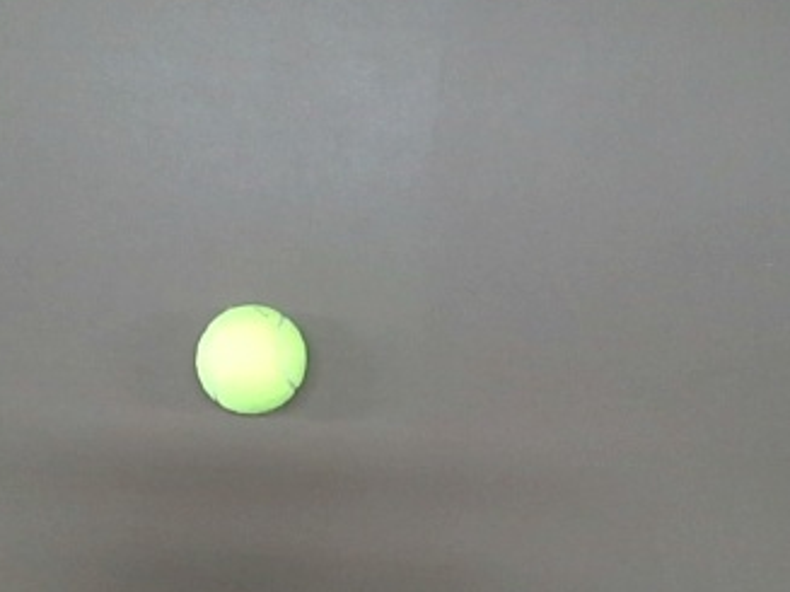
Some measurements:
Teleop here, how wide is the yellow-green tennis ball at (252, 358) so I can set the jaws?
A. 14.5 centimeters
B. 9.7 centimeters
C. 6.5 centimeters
C. 6.5 centimeters
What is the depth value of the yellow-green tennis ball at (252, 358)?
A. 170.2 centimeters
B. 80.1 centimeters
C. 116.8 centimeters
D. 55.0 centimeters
D. 55.0 centimeters
